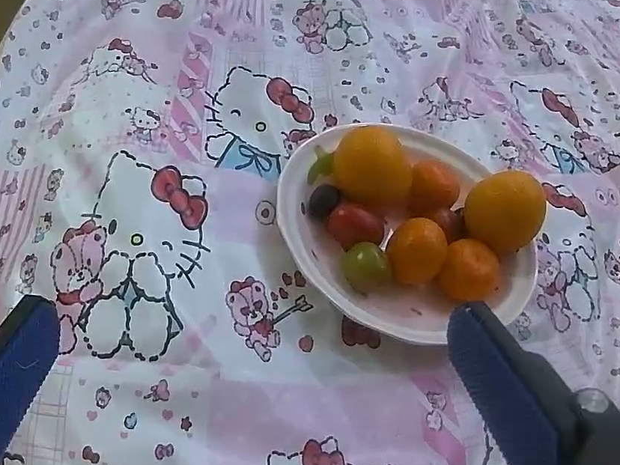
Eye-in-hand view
Question: What gripper opening do I need for the green tomato at 363,265?
Answer: about 2.9 centimetres

Question: Find the distance between the pink cartoon sheet at 218,451 and the white plate at 413,316.
Answer: about 14.9 centimetres

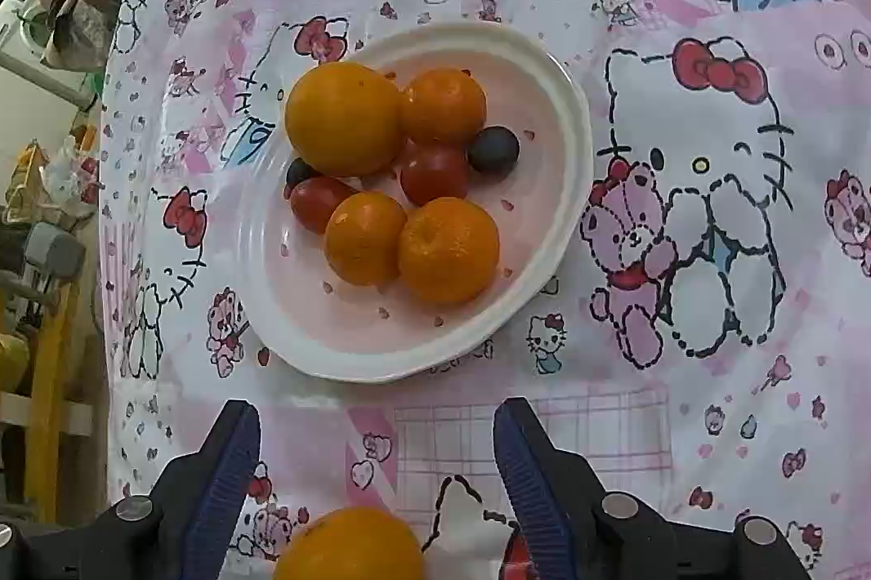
Question: What gripper opening do I need for the dark fruit at 493,153?
Answer: about 2.3 centimetres

Question: Find the distance between the dark fruit at 493,153 and the orange at 348,577.
Answer: about 18.9 centimetres

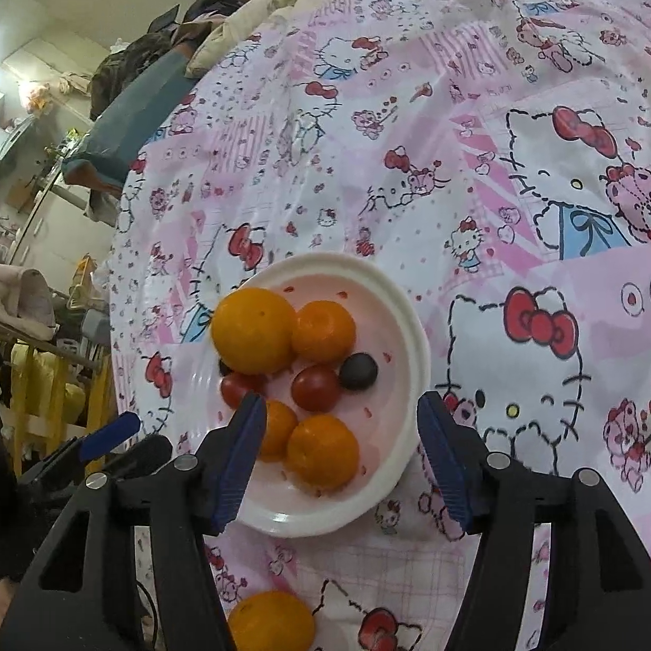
Question: Find the distance between the dark fruit at 358,371 and the orange at 253,324.
Answer: about 7.6 centimetres

